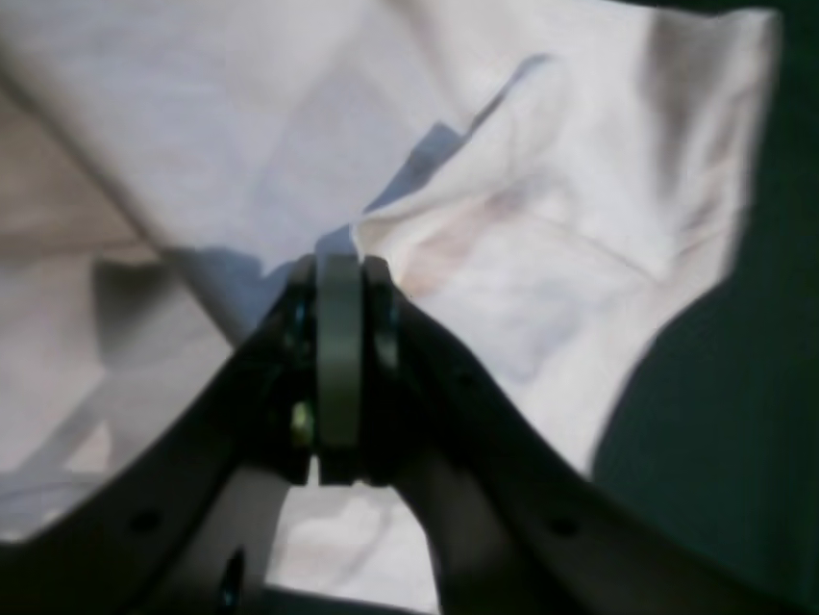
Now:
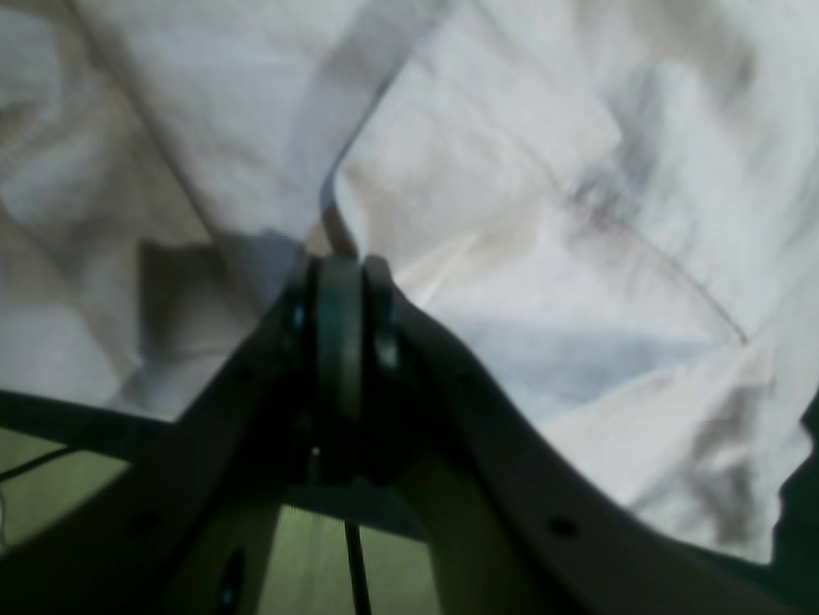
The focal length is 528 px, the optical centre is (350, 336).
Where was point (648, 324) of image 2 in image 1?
hidden
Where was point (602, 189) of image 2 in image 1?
hidden
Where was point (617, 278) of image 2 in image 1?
hidden
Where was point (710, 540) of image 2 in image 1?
out of view
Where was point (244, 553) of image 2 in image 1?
on the gripper
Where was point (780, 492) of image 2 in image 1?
hidden
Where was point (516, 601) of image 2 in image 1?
on the gripper
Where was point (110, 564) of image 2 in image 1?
on the gripper
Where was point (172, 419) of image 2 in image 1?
[21, 547]
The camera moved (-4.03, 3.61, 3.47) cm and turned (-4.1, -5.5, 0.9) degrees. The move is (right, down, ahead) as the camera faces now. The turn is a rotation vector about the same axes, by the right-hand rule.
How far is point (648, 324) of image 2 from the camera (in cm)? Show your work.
Same point in image 1: hidden, so can't triangulate
Depth by eye ≈ 16.3 cm
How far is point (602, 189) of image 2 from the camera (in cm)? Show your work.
Same point in image 1: hidden, so can't triangulate
Depth by eye ≈ 15.3 cm
